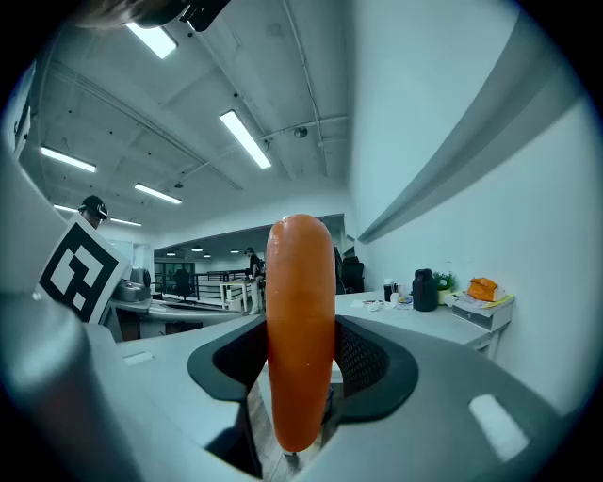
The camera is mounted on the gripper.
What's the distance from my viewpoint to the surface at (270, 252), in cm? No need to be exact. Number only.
9
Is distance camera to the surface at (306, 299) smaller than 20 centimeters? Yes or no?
yes
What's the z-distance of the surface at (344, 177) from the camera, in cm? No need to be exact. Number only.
311
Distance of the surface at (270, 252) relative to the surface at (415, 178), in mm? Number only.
969
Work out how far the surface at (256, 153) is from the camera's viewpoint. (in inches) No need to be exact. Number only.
75
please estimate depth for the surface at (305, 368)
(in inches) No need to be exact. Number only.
3
